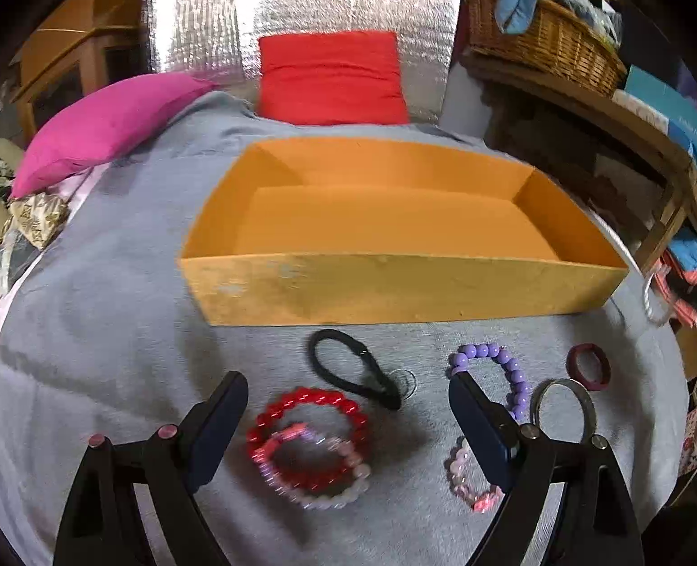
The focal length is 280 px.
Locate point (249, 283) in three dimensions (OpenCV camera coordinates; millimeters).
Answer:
(-54, 0, 145)

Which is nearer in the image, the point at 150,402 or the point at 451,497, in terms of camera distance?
the point at 451,497

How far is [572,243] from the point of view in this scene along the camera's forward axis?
0.786 feet

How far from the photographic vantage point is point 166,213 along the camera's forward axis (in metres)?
0.274

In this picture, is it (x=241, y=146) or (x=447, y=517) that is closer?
(x=447, y=517)

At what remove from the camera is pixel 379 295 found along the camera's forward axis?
0.516 feet

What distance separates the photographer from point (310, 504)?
4.11 inches

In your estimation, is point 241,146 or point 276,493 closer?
point 276,493

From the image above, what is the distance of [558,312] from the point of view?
7.58 inches

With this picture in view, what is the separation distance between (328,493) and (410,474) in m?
0.044

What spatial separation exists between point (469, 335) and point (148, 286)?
0.265 metres

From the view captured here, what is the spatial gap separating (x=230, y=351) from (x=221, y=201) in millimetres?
119

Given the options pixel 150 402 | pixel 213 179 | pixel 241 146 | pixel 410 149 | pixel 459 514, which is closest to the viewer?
pixel 459 514

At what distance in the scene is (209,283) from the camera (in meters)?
0.143

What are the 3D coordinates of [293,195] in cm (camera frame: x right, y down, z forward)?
(-6.0, -9.6, 28.7)

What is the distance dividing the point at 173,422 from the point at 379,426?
12.4 cm

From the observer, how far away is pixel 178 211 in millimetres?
277

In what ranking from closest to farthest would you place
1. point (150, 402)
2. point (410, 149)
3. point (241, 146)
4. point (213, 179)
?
point (150, 402) < point (410, 149) < point (213, 179) < point (241, 146)

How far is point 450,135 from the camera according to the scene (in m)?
0.556

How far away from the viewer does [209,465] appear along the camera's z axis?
64 mm

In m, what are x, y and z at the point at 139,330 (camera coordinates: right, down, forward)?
(-0.163, 0.035, 0.167)

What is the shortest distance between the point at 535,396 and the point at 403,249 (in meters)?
0.159

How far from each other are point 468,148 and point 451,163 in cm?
30.0
